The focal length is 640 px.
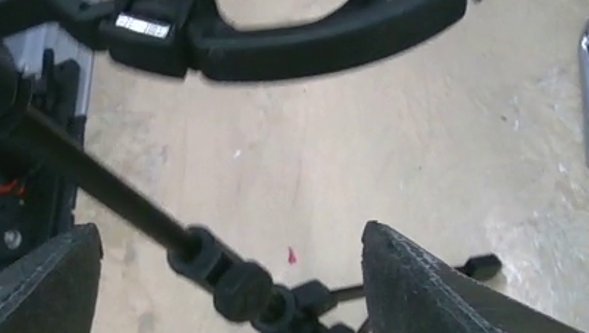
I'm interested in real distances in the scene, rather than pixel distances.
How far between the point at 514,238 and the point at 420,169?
69mm

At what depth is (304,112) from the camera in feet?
1.484

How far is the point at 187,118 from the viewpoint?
494mm

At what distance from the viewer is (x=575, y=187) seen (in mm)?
354

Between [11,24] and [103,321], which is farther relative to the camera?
[103,321]

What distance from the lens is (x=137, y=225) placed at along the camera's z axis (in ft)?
0.626

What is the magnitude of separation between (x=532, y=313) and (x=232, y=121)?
1.281 ft

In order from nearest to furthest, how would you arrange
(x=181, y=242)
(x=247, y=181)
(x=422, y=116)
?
(x=181, y=242), (x=422, y=116), (x=247, y=181)

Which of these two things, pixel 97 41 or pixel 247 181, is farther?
pixel 247 181

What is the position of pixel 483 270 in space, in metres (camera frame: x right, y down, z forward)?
(0.095, 0.053, 0.336)

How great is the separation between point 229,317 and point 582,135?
245 millimetres

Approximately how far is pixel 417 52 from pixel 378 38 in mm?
348

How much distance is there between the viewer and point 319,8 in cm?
50.0

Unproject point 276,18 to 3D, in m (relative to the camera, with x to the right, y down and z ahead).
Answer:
(-0.016, -0.120, 0.514)

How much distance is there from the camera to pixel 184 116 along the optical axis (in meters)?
0.496

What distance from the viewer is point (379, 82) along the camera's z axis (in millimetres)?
439

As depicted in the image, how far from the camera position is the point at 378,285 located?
134 millimetres

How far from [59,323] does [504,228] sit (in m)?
0.290

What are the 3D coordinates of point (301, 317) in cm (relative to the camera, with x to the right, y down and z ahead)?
(0.2, 6.3, 26.9)

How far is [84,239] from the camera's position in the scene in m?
0.130

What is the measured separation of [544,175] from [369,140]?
0.350 feet

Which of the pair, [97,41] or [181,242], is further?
[181,242]

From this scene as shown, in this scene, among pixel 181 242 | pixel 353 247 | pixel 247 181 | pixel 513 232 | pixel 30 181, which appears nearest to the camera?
pixel 181 242
